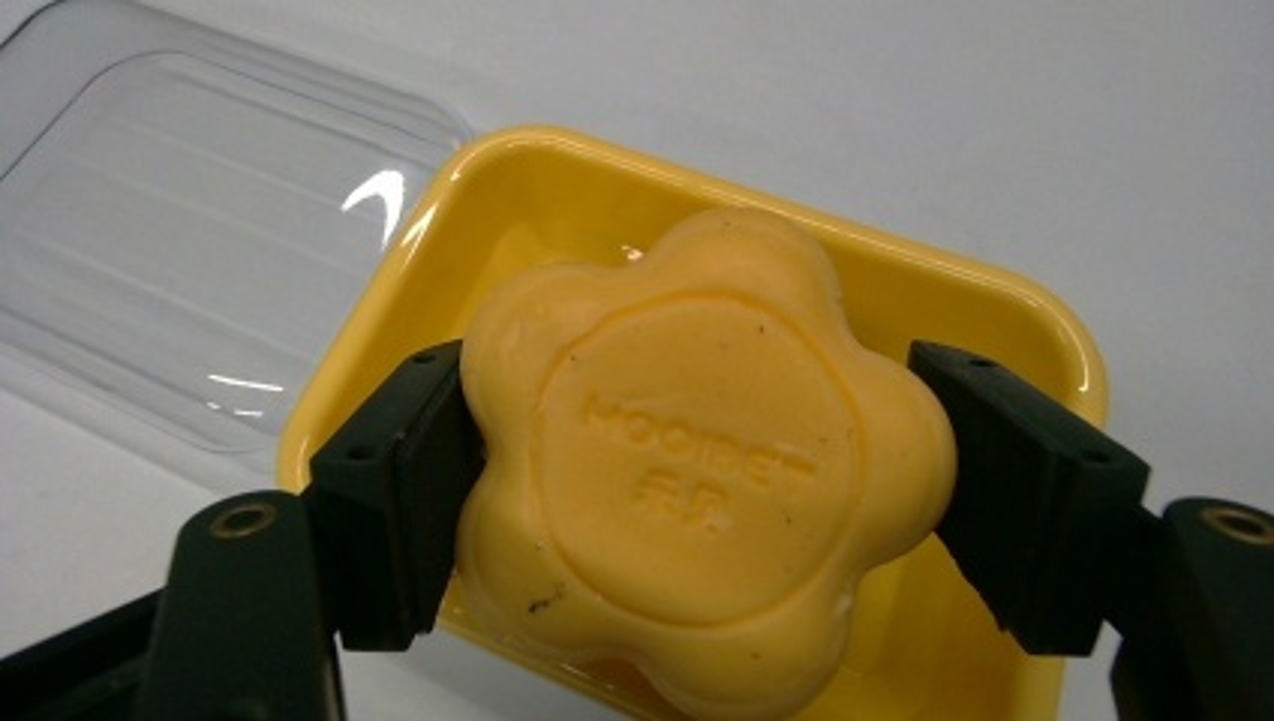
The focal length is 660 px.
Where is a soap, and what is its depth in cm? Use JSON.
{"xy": [719, 473], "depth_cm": 6.9}
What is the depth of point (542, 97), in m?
0.182
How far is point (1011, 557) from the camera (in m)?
0.073
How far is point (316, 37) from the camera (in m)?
0.192
